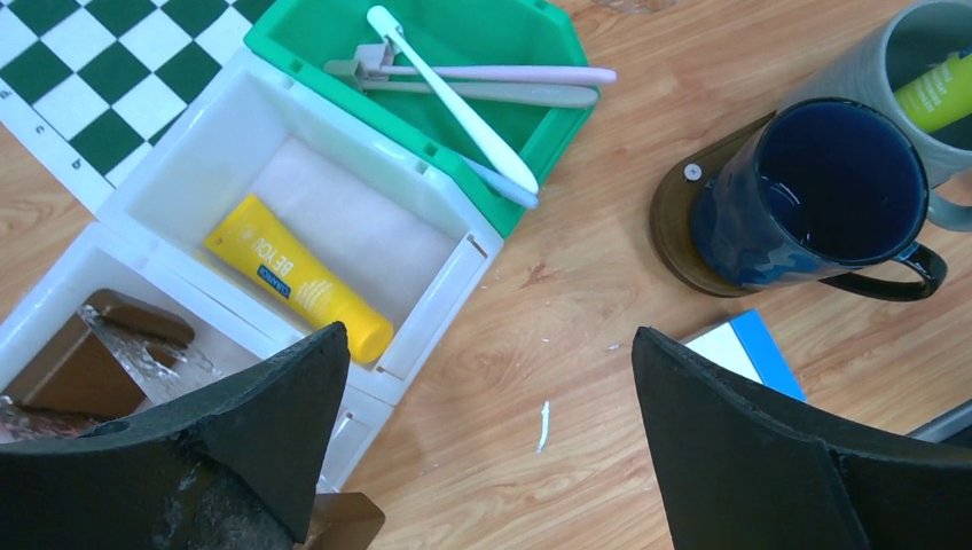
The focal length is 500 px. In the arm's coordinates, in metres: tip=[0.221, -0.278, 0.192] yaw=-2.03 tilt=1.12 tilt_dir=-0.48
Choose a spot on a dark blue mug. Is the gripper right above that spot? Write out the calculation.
Dark blue mug: pixel (812, 206)
Spot straight below the gripper: (477, 369)
Offset right in the image: about 0.208 m
Offset up in the image: about 0.101 m
Image right, in the arm's axes = (cos(yaw), sin(yaw)) = (cos(-2.03), sin(-2.03)) = (-0.443, -0.896)
Image up, in the arm's axes = (-sin(yaw), cos(yaw)) = (0.896, -0.443)
Move = offset right * image right + offset up * image up = 0.208 * (-0.443, -0.896) + 0.101 * (0.896, -0.443) = (-0.002, -0.231) m
Goal = tip + move = (0.221, -0.278) + (-0.002, -0.231) = (0.219, -0.509) m
Length of the move = sqrt((-0.002)^2 + (-0.231)^2) = 0.231 m
Lined up (within 0.02 m)? 0.231 >= 0.02, so no
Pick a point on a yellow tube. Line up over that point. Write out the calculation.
Yellow tube: pixel (251, 241)
Spot straight below the gripper: (477, 369)
Offset right in the image: about -0.145 m
Offset up in the image: about 0.077 m
Image right, in the arm's axes = (cos(yaw), sin(yaw)) = (cos(-2.03), sin(-2.03)) = (-0.443, -0.896)
Image up, in the arm's axes = (-sin(yaw), cos(yaw)) = (0.896, -0.443)
Move = offset right * image right + offset up * image up = -0.145 * (-0.443, -0.896) + 0.077 * (0.896, -0.443) = (0.133, 0.096) m
Goal = tip + move = (0.221, -0.278) + (0.133, 0.096) = (0.354, -0.182) m
Length of the move = sqrt(0.133^2 + 0.096^2) = 0.164 m
Lined up to begin with (within 0.02 m)? 0.164 >= 0.02, so no
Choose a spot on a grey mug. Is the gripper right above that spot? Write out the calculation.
Grey mug: pixel (926, 33)
Spot straight below the gripper: (477, 369)
Offset right in the image: about 0.249 m
Offset up in the image: about 0.185 m
Image right, in the arm's axes = (cos(yaw), sin(yaw)) = (cos(-2.03), sin(-2.03)) = (-0.443, -0.896)
Image up, in the arm's axes = (-sin(yaw), cos(yaw)) = (0.896, -0.443)
Move = offset right * image right + offset up * image up = 0.249 * (-0.443, -0.896) + 0.185 * (0.896, -0.443) = (0.055, -0.305) m
Goal = tip + move = (0.221, -0.278) + (0.055, -0.305) = (0.276, -0.583) m
Length of the move = sqrt(0.055^2 + (-0.305)^2) = 0.310 m
Lined up (within 0.02 m)? 0.310 >= 0.02, so no
